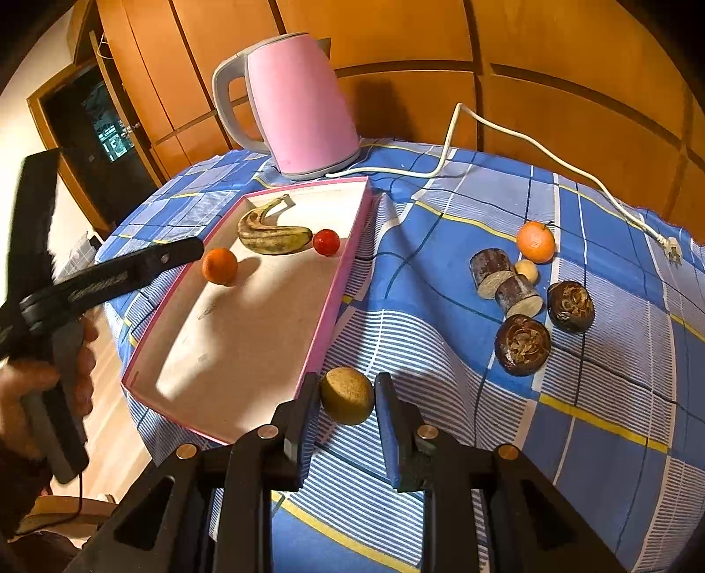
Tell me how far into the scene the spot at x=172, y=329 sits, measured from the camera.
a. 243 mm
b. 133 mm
a
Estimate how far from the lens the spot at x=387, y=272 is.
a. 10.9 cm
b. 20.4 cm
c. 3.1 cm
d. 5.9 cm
b
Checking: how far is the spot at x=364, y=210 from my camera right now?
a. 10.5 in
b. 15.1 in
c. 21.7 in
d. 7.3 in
a
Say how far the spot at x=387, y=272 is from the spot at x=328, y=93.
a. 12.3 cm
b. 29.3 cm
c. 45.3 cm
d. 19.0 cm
b
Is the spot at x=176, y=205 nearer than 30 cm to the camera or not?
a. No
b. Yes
a
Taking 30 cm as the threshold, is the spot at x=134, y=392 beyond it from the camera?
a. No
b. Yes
a
